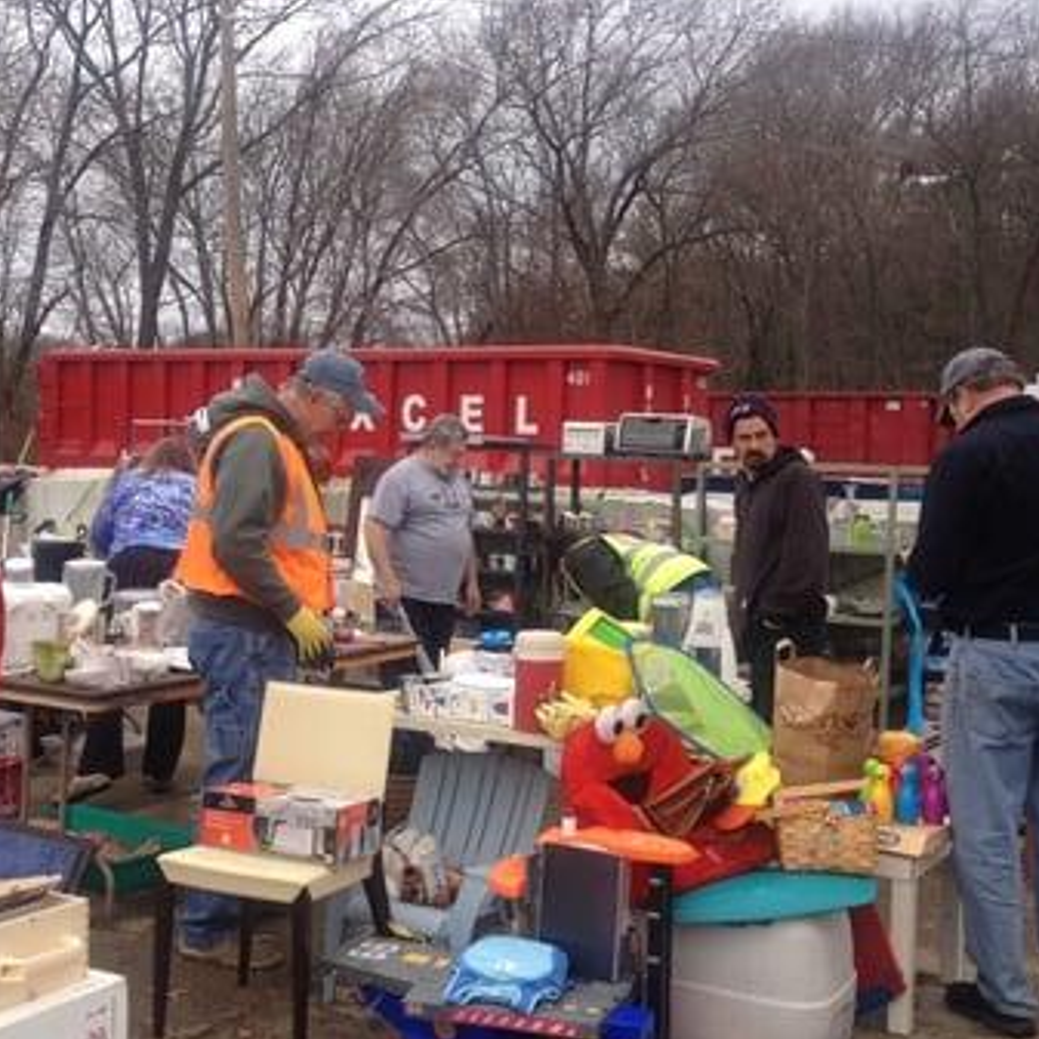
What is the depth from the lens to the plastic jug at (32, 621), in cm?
489.1
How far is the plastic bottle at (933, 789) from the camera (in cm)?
415.6
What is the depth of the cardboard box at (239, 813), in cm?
374.4
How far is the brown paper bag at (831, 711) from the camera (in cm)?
391.8
